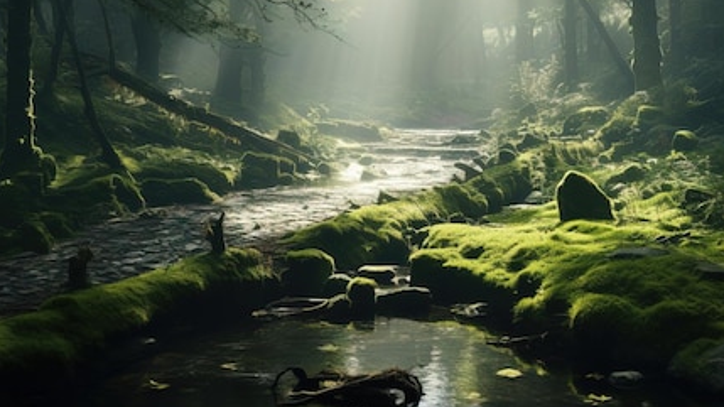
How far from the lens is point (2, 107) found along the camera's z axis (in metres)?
23.9

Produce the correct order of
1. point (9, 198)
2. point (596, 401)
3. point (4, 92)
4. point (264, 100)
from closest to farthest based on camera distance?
1. point (596, 401)
2. point (9, 198)
3. point (4, 92)
4. point (264, 100)

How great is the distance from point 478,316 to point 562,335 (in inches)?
75.4

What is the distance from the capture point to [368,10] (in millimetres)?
73772

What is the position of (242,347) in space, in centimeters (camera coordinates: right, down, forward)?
(-149, 179, 1063)

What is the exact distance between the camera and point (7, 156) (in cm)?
1895

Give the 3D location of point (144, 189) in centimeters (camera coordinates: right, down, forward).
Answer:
(-553, -36, 2170)

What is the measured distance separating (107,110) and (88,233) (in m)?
11.6

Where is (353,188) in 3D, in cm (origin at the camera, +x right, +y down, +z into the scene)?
(-24, -46, 2512)

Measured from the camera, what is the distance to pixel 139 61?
3430 cm

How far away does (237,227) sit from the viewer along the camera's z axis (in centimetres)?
1757

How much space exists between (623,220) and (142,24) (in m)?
25.0

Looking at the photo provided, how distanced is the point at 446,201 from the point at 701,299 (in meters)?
9.56

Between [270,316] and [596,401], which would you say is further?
[270,316]

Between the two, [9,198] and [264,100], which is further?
[264,100]

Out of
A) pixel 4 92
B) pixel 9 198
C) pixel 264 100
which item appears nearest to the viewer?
pixel 9 198

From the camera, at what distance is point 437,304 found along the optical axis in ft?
41.6

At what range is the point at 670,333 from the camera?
911 cm

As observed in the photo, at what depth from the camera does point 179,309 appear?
1114 centimetres

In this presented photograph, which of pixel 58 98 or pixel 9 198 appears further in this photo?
pixel 58 98

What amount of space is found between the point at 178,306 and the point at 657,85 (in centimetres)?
2261

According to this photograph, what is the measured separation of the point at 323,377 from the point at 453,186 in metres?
10.9

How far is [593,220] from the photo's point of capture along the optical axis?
1424 cm
